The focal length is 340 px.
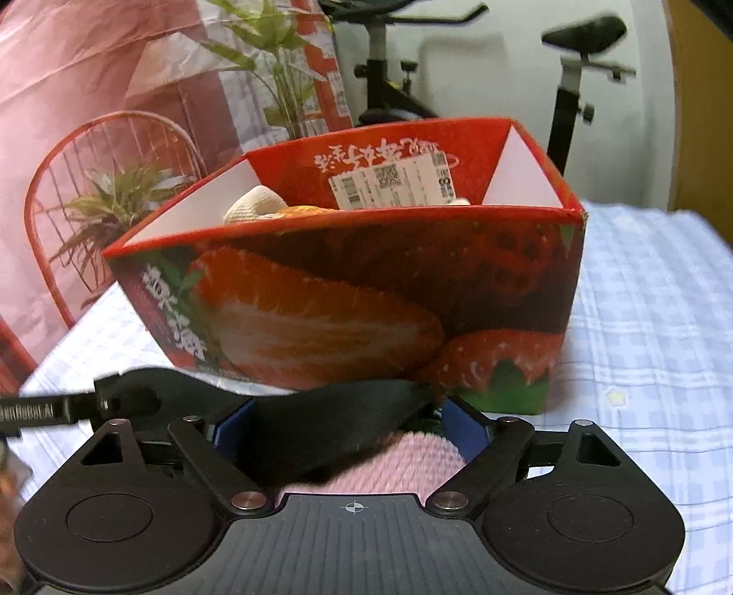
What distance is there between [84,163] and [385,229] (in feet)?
2.17

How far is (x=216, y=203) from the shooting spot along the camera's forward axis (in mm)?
324

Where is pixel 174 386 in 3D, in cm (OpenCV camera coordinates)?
(-10.9, 4.1, 19.1)

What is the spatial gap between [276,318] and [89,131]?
2.053 feet

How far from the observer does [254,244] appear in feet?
0.51

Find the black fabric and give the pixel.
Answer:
(330, 420)

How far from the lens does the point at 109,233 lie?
21.18 inches

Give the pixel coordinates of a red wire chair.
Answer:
(92, 174)

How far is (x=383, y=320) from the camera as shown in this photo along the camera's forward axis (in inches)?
6.44

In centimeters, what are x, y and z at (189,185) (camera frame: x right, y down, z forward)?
(-34.9, -29.5, 64.6)

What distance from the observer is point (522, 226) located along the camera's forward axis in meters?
0.11

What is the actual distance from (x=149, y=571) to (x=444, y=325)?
14.5cm

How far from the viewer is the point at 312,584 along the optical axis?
3.8cm

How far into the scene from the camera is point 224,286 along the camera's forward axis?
0.19 metres

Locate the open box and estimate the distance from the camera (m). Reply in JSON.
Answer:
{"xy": [347, 293], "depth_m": 0.159}

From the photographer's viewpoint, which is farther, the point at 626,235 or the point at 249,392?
the point at 626,235

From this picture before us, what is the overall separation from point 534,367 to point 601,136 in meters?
1.14

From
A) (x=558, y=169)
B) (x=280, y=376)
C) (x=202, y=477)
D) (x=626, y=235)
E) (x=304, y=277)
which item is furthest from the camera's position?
(x=558, y=169)

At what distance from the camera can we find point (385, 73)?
0.86 meters

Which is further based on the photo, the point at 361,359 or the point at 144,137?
the point at 144,137
